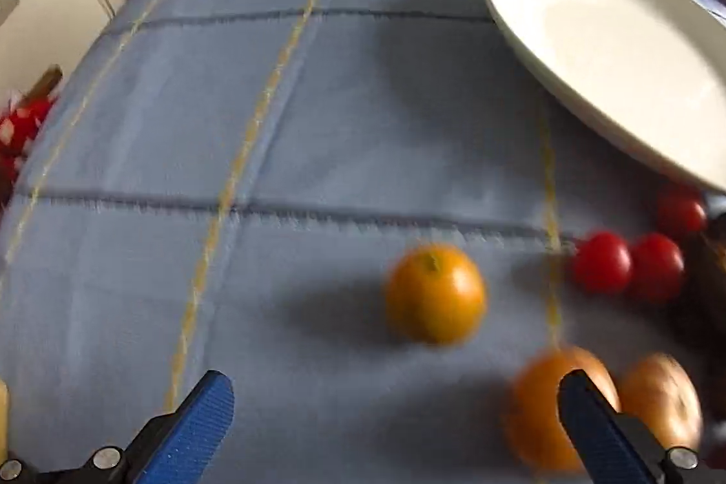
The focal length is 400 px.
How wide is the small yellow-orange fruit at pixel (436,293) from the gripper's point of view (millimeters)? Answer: To fit around the small yellow-orange fruit at pixel (436,293), the fingers should spread 36 millimeters.
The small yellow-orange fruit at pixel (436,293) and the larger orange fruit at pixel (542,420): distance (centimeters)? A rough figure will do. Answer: A string stretched from the small yellow-orange fruit at pixel (436,293) to the larger orange fruit at pixel (542,420) would measure 6 centimeters.
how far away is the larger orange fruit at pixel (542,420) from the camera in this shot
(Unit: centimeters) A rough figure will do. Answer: From where the picture was taken, the larger orange fruit at pixel (542,420) is about 11 centimeters away.
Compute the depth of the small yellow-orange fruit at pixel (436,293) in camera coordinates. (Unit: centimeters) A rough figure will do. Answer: Measured from the camera, the small yellow-orange fruit at pixel (436,293) is 13 centimeters away.
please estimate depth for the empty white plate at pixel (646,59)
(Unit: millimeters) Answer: Measured from the camera, the empty white plate at pixel (646,59) is 215 millimeters away.
